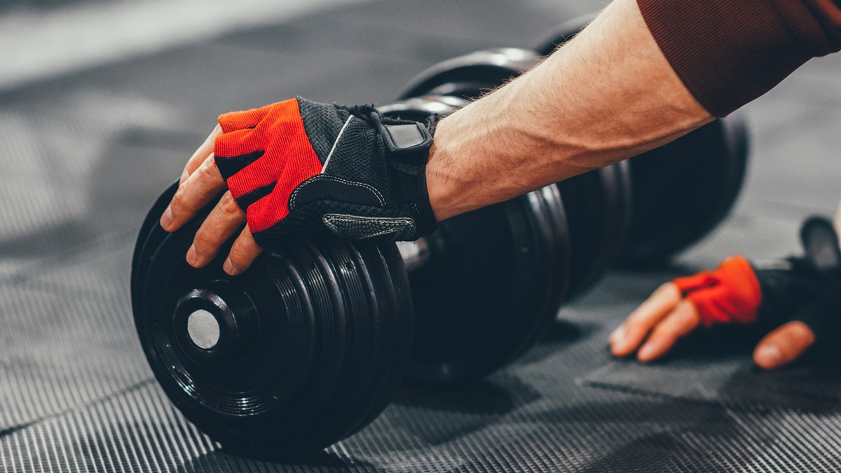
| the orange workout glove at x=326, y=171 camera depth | 903 mm |
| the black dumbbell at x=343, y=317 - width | 235 mm |
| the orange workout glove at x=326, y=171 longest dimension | 152 mm |
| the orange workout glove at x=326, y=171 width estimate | 94 mm |
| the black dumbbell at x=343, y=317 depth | 929 mm |
